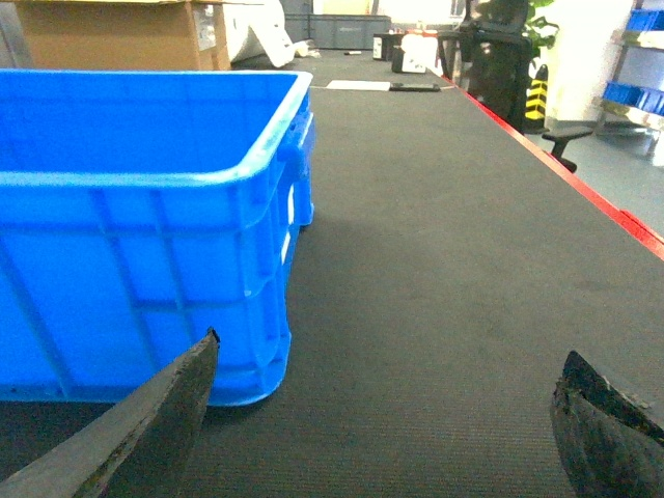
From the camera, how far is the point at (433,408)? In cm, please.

29.6 cm

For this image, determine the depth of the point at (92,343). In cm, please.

26.3 cm

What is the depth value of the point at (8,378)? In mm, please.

282 mm

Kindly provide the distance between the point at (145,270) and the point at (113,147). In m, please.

0.372 m

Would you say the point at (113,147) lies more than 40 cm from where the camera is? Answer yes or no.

yes

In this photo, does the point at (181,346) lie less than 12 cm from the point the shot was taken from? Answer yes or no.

no

